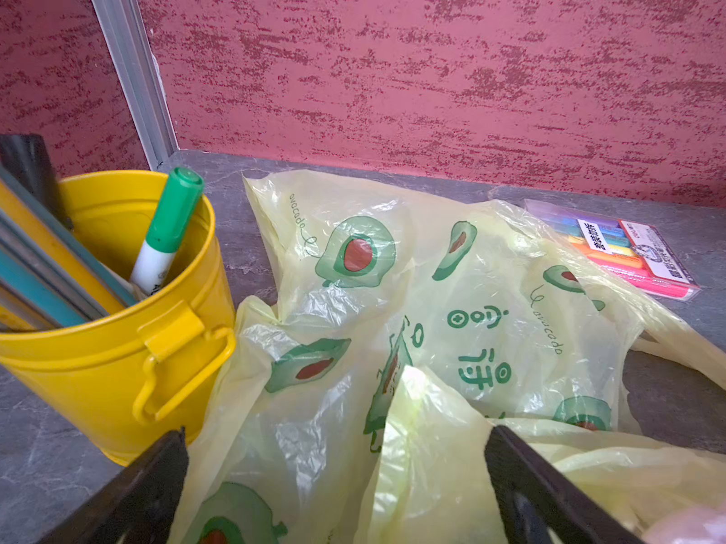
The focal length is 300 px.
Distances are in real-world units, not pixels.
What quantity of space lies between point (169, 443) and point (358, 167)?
0.404m

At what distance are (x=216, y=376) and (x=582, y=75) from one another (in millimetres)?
461

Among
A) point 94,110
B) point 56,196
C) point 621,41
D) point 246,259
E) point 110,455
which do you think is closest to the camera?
point 56,196

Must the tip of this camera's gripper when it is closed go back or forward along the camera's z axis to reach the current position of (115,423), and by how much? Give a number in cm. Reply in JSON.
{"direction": "forward", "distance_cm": 2.1}

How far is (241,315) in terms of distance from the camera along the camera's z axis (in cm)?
15.7

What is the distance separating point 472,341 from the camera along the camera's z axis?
0.200 metres

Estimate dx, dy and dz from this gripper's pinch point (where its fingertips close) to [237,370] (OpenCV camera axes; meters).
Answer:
(-0.049, -0.008, 0.040)

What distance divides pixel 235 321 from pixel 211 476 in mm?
72

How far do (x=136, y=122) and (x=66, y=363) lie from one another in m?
0.405

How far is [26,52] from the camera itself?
239 mm

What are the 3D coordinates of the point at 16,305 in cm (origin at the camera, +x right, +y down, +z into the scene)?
(-10.5, 0.9, 8.3)

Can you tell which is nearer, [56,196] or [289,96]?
[56,196]

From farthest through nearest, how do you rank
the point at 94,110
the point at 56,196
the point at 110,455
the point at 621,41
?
the point at 621,41 > the point at 94,110 > the point at 110,455 > the point at 56,196

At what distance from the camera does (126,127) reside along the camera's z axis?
360 millimetres

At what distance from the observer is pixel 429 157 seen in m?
0.432

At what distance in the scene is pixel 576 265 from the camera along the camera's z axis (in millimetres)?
248

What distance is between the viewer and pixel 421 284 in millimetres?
190

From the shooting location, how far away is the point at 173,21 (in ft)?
1.090

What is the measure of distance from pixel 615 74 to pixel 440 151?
0.630ft

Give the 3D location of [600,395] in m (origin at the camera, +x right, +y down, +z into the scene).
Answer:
(0.131, 0.065, 0.183)

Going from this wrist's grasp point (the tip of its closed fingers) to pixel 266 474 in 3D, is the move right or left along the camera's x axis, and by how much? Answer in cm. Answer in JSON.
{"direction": "left", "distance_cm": 2.7}

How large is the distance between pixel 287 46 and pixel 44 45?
229mm

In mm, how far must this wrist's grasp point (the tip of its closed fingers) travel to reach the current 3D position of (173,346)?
64

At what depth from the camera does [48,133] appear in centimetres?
26.4

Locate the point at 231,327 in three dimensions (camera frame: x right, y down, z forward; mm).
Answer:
(-65, 26, 146)

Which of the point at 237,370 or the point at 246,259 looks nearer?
the point at 237,370

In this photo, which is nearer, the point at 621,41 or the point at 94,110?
the point at 94,110
